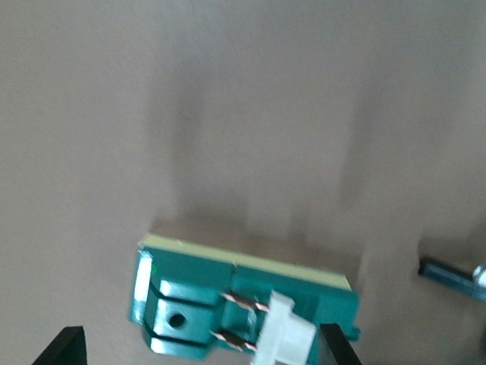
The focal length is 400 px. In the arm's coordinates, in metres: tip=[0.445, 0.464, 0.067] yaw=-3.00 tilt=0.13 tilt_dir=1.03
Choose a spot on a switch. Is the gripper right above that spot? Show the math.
Switch: at (236, 310)
Going straight down, the gripper lands at: (209, 304)
Offset right in the image ≈ 0.012 m
Offset up in the image ≈ -0.009 m
Image right, in the arm's axes = (cos(yaw), sin(yaw)) = (cos(-3.00), sin(-3.00)) = (-0.990, -0.141)
Image up, in the arm's axes = (-sin(yaw), cos(yaw)) = (0.141, -0.990)
Move = offset right · image right + offset up · image up = 0.012 · (-0.990, -0.141) + (-0.009) · (0.141, -0.990) = (-0.013, 0.007) m
Goal = tip + move = (0.445, 0.464) + (-0.013, 0.007) = (0.432, 0.471) m
Length of the move = √((-0.013)² + 0.007²) = 0.015 m
Lined up (within 0.02 m)? 0.015 < 0.02, so yes
